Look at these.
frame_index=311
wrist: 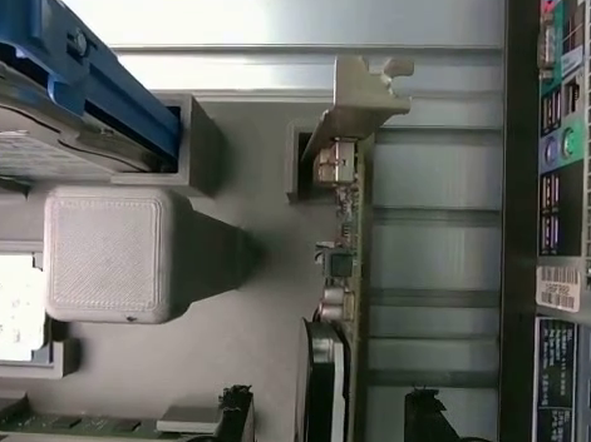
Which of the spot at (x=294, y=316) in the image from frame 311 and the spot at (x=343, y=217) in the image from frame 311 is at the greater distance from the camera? Looking at the spot at (x=294, y=316) in the image from frame 311 and the spot at (x=343, y=217) in the image from frame 311, the one further back is the spot at (x=294, y=316) in the image from frame 311.
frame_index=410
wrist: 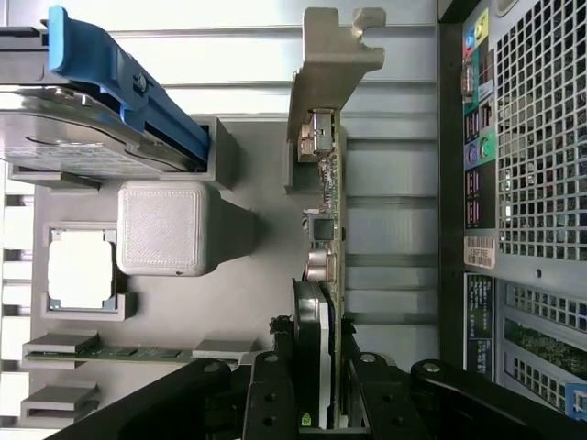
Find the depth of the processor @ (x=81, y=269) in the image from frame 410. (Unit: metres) The camera's distance to the processor @ (x=81, y=269) in the image from frame 410 comes out to 0.235 m.
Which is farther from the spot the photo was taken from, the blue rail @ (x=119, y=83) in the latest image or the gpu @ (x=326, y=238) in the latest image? Between the blue rail @ (x=119, y=83) in the latest image and the gpu @ (x=326, y=238) in the latest image, the object deeper in the scene is the gpu.
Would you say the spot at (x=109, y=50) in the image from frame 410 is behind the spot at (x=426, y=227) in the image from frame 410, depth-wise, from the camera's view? no
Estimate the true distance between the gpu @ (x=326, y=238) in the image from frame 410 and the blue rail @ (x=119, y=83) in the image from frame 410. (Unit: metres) The segment joining the gpu @ (x=326, y=238) in the image from frame 410 and the blue rail @ (x=119, y=83) in the image from frame 410 has a length of 0.087 m.
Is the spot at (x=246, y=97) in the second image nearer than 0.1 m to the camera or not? no
